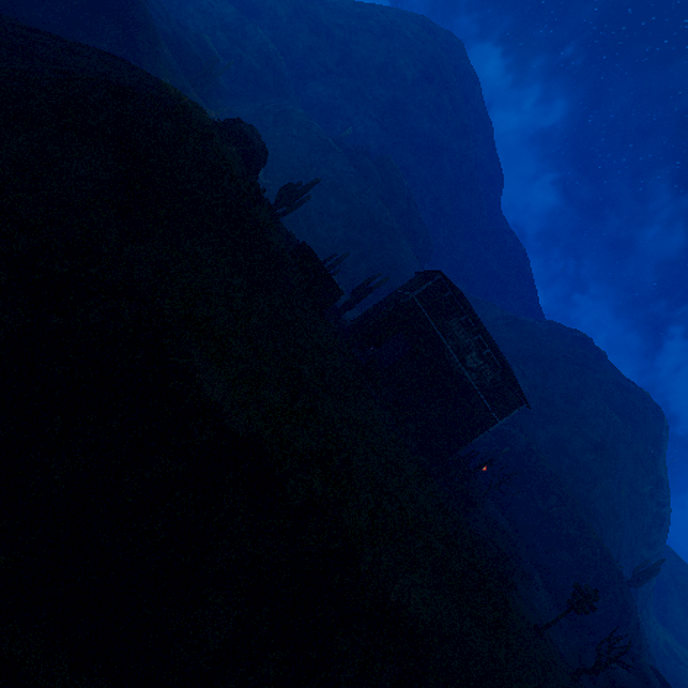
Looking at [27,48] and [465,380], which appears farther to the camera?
[465,380]

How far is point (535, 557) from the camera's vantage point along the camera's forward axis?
37.0 metres

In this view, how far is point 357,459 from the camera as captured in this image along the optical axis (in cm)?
1634

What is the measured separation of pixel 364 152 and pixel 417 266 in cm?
2488

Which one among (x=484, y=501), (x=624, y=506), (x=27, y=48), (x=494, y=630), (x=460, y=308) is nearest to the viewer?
(x=494, y=630)

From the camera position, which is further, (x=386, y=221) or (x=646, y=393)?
(x=646, y=393)

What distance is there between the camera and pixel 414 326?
86.6 feet

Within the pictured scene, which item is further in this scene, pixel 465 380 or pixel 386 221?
pixel 386 221

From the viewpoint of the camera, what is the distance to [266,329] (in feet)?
59.4

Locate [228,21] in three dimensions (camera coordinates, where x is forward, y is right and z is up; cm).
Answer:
(7357, -1705, 4872)

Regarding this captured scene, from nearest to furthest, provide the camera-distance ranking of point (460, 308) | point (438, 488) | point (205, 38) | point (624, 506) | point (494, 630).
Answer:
point (494, 630) < point (438, 488) < point (460, 308) < point (624, 506) < point (205, 38)

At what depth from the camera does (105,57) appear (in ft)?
64.8

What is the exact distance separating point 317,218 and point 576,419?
4025 cm

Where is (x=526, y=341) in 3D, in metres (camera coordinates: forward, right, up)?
(66.63, 27.00, 0.39)

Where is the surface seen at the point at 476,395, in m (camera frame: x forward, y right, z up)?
(28.76, 8.46, -3.24)

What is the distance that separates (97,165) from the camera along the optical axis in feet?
48.2

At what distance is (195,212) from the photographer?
17660 mm

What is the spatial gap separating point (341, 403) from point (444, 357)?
11575 mm

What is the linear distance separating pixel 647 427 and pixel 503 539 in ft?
150

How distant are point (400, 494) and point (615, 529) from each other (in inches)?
1831

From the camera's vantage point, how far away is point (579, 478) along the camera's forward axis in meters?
49.7

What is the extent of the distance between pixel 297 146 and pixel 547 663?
60.5 m

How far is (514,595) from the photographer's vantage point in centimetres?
2235
